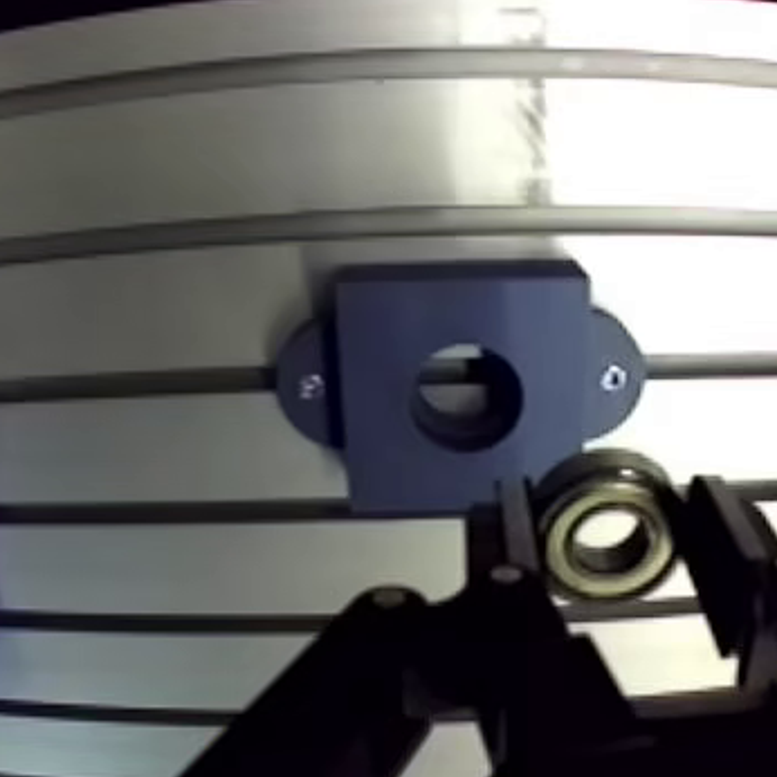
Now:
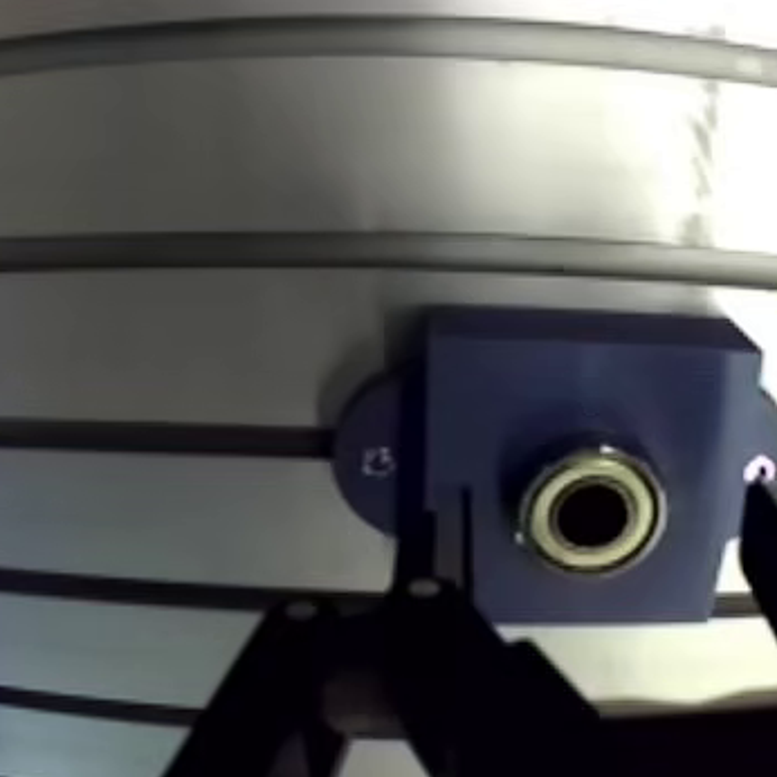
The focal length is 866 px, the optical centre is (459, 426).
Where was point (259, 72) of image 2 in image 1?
[201, 103]
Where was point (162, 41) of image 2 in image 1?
[129, 84]
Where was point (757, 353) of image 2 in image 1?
[587, 280]
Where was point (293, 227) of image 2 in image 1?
[233, 215]
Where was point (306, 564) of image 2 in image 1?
[263, 479]
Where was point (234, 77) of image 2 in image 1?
[183, 107]
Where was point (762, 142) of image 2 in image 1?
[584, 120]
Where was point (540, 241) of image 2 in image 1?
[419, 211]
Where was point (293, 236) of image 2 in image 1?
[235, 223]
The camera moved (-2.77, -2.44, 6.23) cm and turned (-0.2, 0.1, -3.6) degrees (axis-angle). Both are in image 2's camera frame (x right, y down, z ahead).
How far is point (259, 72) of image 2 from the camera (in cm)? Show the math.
In image 1: (201, 103)
Lens distortion: too large to triangulate
Depth: about 17.7 cm
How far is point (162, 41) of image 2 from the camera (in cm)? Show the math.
In image 1: (129, 84)
Lens distortion: too large to triangulate
Depth: about 17.7 cm
